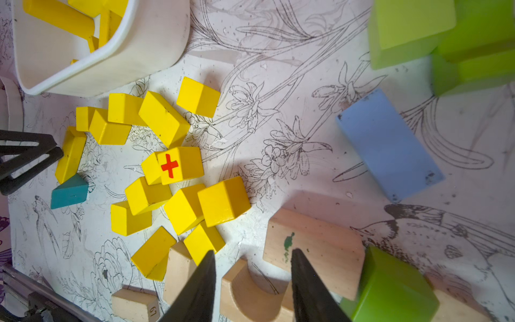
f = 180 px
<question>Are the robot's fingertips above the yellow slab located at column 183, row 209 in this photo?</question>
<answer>no</answer>
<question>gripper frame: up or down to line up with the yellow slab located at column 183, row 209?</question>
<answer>down</answer>
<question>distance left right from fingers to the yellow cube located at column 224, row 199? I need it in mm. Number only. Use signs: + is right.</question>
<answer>-23</answer>
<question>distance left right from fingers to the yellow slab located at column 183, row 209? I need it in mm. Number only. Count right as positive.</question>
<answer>-63</answer>
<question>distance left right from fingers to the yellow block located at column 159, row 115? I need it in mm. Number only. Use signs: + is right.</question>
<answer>-100</answer>
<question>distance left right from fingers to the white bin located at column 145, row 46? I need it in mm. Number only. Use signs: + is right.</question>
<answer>-95</answer>
